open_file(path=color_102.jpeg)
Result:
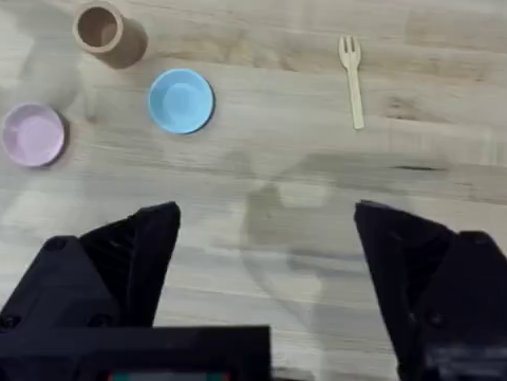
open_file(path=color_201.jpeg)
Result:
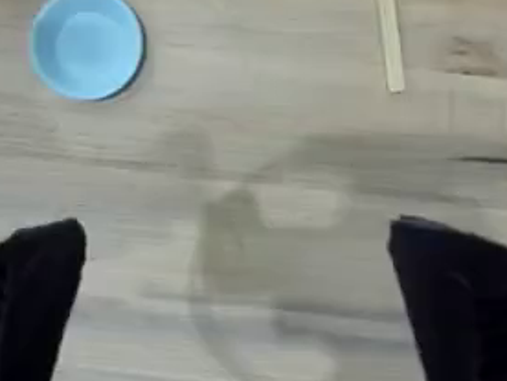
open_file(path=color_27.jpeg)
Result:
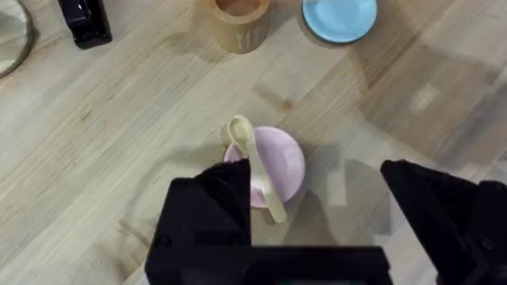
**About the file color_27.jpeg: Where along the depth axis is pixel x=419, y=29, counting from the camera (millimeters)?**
320 mm.

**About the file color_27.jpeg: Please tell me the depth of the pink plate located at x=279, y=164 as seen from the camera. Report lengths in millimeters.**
289 mm.

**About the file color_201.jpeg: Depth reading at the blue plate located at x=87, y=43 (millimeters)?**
473 mm.

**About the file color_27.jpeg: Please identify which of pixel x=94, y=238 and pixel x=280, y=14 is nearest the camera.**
Pixel x=94, y=238.

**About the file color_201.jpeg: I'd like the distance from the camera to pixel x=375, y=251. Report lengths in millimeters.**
486 mm.

